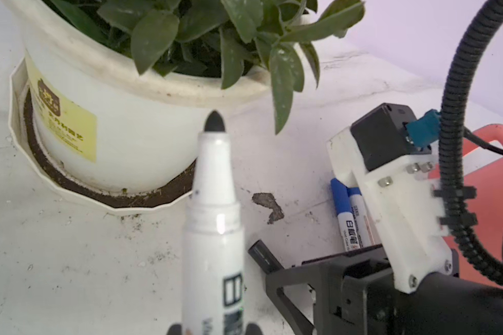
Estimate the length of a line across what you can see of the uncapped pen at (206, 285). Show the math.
True span ≈ 1.3 cm
Edge pixels: (182, 285), (244, 285)
Span in the image = 244 - 182 = 62 px
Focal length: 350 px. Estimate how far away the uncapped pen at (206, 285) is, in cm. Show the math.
Depth = focal length * true span / span in the image = 350 * 1.3 / 62 = 7.3 cm
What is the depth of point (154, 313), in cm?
22.9
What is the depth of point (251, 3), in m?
0.113
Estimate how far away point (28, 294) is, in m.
0.206
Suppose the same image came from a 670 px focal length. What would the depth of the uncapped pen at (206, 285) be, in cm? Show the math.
Depth = focal length * true span / span in the image = 670 * 1.3 / 62 = 14.0 cm
